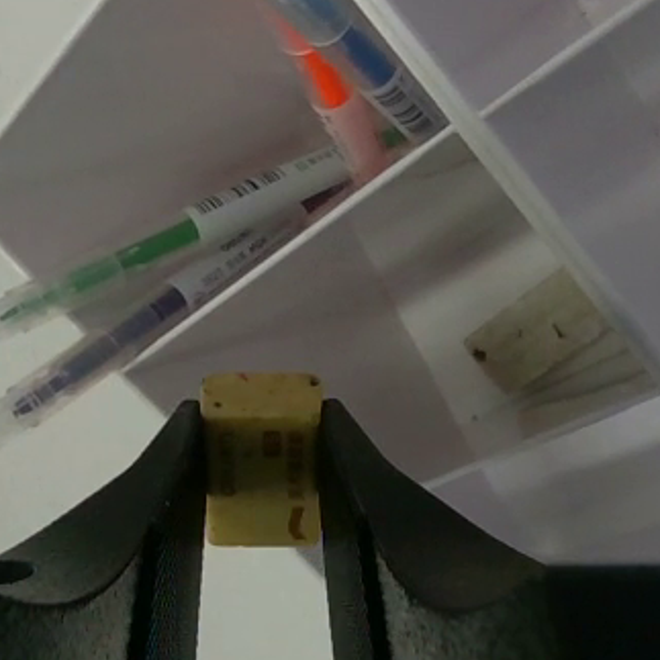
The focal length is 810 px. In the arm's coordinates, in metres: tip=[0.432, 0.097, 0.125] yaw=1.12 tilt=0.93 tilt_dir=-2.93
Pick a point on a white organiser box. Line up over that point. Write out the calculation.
White organiser box: at (648, 1)
Going straight down, the gripper lands at: (264, 405)
Offset right in the picture ≈ 0.062 m
Offset up in the picture ≈ 0.065 m
Picture right, in the arm's axes = (cos(yaw), sin(yaw)) = (cos(1.12), sin(1.12)) = (0.436, 0.900)
Picture up, in the arm's axes = (-sin(yaw), cos(yaw)) = (-0.900, 0.436)
Move = offset right × picture right + offset up × picture up = 0.062 × (0.436, 0.900) + 0.065 × (-0.900, 0.436) = (-0.031, 0.084) m
Target = tip + move = (0.432, 0.097) + (-0.031, 0.084) = (0.401, 0.181) m
Length of the move = √((-0.031)² + 0.084²) = 0.090 m
Lined up before moving (within 0.02 m)? 0.090 ≥ 0.02, so no
